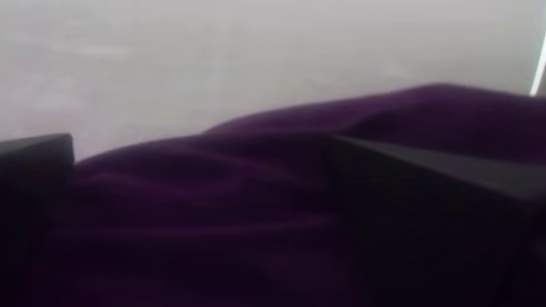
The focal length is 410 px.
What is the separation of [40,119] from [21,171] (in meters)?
0.345

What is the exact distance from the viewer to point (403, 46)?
43.9cm

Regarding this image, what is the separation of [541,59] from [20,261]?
2.235ft

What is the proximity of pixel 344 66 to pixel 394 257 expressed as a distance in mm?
366

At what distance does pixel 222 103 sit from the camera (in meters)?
0.405

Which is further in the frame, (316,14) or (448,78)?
(448,78)

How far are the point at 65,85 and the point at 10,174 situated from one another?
330 millimetres

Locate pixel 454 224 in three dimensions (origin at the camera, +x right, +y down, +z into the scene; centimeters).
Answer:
(3.2, 1.4, 6.6)

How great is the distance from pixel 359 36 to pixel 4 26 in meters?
0.367

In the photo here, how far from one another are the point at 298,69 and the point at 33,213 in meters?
0.356

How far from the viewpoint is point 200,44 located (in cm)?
37.2

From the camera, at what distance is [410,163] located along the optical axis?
0.076 metres

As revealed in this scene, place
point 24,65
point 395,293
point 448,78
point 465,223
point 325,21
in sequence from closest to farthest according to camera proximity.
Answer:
point 465,223
point 395,293
point 24,65
point 325,21
point 448,78

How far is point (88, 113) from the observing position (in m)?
0.375

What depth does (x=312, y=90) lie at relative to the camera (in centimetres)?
43.0

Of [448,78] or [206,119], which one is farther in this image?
[448,78]

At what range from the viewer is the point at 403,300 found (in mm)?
82

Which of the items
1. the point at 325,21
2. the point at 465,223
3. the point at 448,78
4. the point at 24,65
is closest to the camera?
the point at 465,223

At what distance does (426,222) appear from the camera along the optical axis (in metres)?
0.073

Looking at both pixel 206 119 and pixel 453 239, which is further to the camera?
pixel 206 119

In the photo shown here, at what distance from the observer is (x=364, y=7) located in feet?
1.318

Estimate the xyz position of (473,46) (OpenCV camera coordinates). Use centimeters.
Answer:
(26.5, -11.9, 47.1)

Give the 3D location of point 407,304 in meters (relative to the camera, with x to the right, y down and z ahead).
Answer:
(0.029, 0.034, 0.081)
